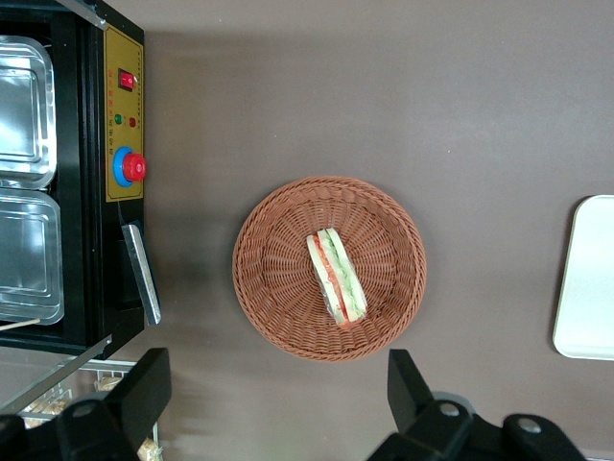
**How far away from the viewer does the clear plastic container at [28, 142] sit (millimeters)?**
488 mm.

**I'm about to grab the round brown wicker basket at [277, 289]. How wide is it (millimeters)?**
290 mm.

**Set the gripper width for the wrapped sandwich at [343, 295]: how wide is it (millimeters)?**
54 mm.

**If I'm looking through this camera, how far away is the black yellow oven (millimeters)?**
501 mm.

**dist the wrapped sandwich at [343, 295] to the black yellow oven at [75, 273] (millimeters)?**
370 mm.

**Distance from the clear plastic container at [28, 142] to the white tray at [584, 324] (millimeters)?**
861 mm.

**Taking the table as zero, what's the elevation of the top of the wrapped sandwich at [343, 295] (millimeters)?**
97 mm.

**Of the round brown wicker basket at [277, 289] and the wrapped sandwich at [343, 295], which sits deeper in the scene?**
The round brown wicker basket.

